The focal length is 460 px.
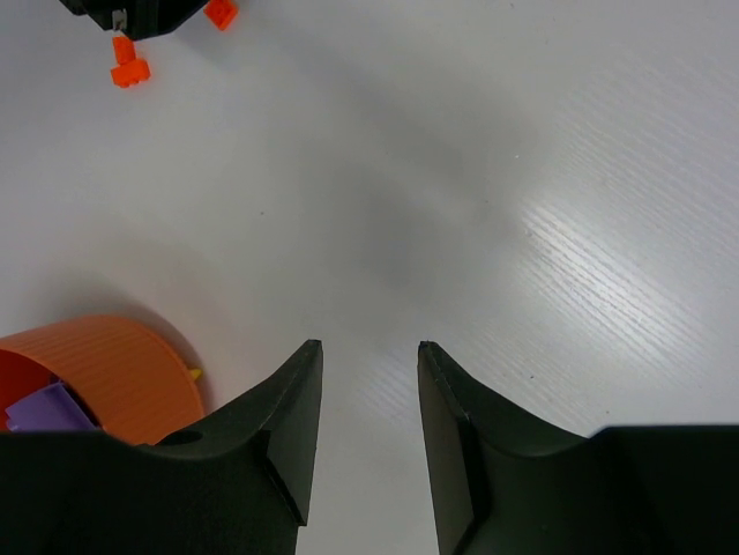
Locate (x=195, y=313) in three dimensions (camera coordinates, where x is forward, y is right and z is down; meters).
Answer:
(0.322, -0.129, 0.022)

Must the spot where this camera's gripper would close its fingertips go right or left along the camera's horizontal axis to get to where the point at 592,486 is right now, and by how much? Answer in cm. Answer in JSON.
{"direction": "right", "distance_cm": 2.1}

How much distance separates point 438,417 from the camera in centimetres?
10.2

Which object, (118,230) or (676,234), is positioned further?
(118,230)

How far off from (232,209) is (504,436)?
0.266 meters

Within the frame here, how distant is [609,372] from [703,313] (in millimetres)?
58

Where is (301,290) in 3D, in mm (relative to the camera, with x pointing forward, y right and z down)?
(299, -50, 5)

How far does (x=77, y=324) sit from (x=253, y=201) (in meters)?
0.138

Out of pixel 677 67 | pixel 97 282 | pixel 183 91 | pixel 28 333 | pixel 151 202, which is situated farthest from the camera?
pixel 97 282

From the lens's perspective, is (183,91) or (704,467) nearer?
(704,467)

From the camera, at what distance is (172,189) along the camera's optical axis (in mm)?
308

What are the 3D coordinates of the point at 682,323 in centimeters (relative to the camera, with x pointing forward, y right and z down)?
(24.8, 16.8, 2.2)

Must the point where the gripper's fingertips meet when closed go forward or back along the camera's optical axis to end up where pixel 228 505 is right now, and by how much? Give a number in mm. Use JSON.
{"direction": "back", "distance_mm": 94}

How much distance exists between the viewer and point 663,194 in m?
0.239

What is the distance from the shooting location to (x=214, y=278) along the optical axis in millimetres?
313

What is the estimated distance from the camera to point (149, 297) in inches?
12.93

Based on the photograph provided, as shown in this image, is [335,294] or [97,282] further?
[97,282]

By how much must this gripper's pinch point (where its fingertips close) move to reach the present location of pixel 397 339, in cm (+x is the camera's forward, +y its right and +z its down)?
(14.0, 1.5, 1.4)

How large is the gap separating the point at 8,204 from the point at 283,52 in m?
0.249

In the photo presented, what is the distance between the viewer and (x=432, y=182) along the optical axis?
0.266 metres

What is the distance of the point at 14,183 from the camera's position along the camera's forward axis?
0.338m

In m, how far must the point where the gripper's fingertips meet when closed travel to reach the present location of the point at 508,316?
0.145

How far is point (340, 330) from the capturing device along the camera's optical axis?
0.976 ft

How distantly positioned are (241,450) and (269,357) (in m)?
0.257

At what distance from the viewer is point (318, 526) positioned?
0.331 meters

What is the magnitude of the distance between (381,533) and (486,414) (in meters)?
0.280

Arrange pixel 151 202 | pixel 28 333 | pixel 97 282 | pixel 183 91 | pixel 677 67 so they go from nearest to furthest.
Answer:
pixel 677 67 < pixel 28 333 < pixel 183 91 < pixel 151 202 < pixel 97 282
